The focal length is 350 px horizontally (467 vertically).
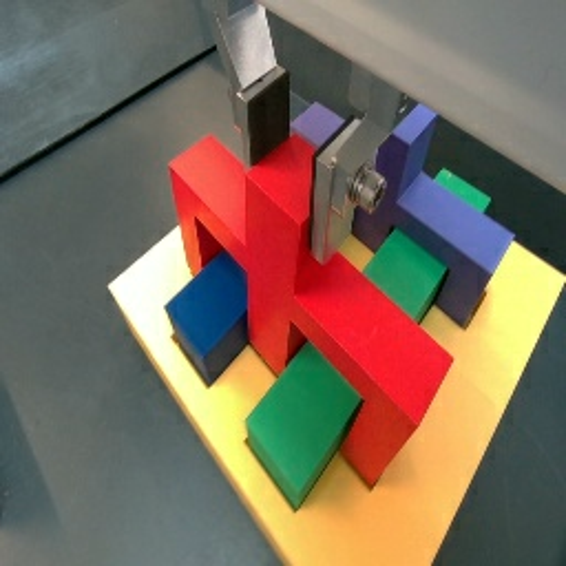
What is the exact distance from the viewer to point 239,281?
211mm

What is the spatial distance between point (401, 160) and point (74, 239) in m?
0.31

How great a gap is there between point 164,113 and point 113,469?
321 millimetres

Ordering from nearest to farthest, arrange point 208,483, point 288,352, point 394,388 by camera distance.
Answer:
point 394,388 → point 288,352 → point 208,483

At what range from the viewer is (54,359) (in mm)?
281

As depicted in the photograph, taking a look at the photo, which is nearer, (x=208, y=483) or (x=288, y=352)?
(x=288, y=352)

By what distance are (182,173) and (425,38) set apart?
142mm

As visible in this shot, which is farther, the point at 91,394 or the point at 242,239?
the point at 91,394

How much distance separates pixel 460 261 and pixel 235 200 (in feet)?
0.44

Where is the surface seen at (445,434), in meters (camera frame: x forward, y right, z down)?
(0.193, 0.095, 0.064)

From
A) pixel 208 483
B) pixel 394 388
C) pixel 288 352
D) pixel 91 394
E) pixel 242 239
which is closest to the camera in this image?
pixel 394 388

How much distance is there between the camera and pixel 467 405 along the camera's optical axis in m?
0.20

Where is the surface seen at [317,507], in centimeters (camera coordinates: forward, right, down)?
(17.8, 2.1, 8.8)

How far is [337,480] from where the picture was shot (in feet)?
0.60

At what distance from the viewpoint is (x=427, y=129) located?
203mm

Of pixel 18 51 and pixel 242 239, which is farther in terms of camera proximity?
pixel 18 51

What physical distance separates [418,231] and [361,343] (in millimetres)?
104

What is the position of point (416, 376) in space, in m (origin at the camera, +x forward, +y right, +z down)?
(0.132, 0.054, 0.027)

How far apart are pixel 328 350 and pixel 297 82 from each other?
35.9 centimetres

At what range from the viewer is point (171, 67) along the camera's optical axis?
46.3cm

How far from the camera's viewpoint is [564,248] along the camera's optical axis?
0.29m

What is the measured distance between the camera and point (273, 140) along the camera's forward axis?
139mm

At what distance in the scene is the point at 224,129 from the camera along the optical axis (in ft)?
1.35
